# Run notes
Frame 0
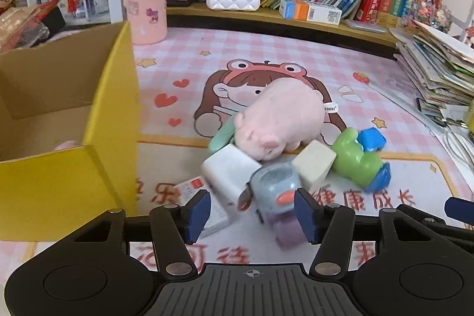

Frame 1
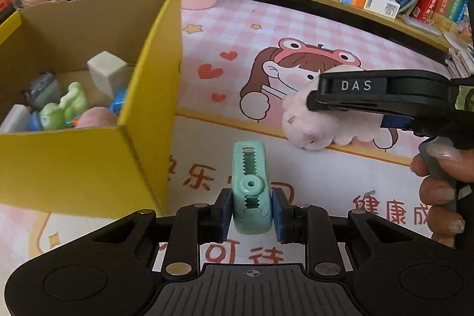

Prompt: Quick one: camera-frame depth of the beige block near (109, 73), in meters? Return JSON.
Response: {"result_m": 0.246}

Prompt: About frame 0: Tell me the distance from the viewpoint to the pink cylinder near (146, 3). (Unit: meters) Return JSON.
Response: {"result_m": 0.428}

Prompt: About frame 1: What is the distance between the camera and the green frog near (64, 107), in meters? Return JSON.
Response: {"result_m": 0.211}

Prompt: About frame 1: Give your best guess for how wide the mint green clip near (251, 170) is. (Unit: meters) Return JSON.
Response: {"result_m": 0.021}

